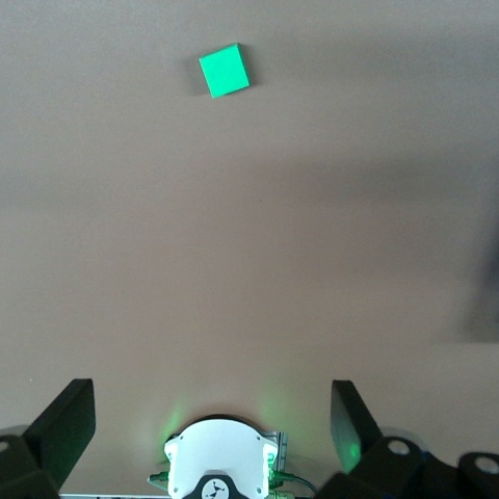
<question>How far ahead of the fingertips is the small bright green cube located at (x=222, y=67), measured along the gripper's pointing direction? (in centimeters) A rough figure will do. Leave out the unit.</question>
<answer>20</answer>
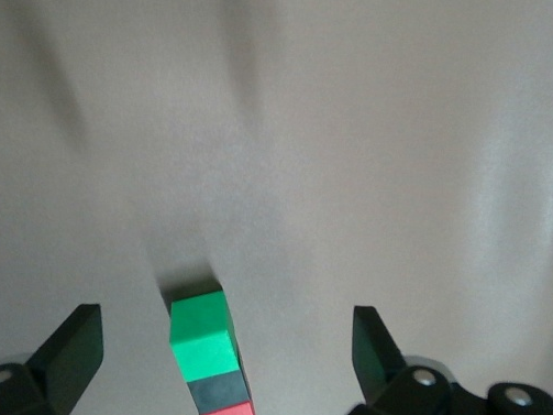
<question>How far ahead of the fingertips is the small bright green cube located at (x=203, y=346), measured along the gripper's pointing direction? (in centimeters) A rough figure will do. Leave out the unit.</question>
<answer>7</answer>
